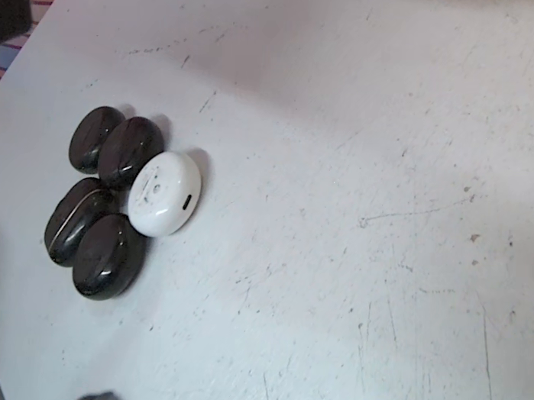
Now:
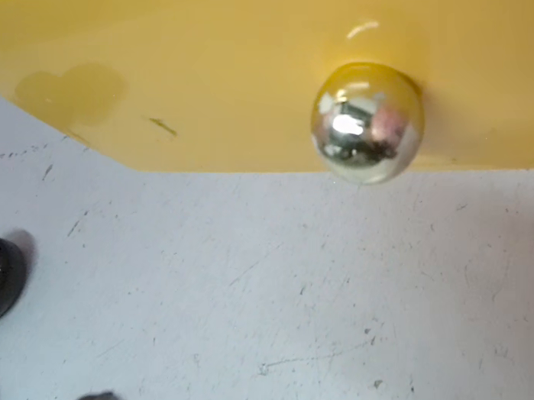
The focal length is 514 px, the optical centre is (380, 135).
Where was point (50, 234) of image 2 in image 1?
[184, 113]
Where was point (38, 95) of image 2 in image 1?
out of view
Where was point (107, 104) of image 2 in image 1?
out of view
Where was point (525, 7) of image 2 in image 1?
out of view
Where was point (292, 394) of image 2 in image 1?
[389, 244]
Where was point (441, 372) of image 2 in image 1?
out of view
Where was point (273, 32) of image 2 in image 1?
out of view
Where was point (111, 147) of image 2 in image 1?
out of view
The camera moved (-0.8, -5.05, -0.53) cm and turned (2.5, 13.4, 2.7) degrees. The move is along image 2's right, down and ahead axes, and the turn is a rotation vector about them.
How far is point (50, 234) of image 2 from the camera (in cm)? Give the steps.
In image 1: (184, 113)
Lens distortion: small, but non-square pixels can throw off triangulation
Depth ≈ 32.0 cm
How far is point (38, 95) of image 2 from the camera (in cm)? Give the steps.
In image 1: out of view, so can't triangulate
Depth ≈ 13.6 cm
